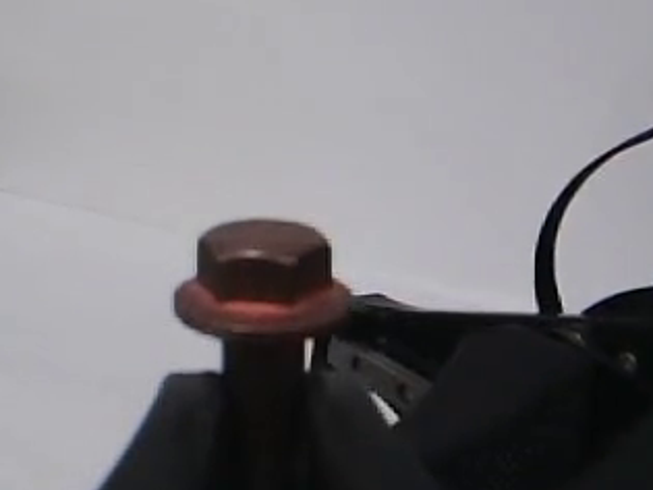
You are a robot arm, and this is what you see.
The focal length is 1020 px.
depth check: the surface at [266, 320] beyond the surface at [239, 106]? Write 1 for yes and 0 for no.
0
Range to the surface at [276, 23]? (Unit: centimeters) Round it. Answer in a sentence.
The depth is 74 cm.
Where in the image can you see the copper bolt?
[262, 281]
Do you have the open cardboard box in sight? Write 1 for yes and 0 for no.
0
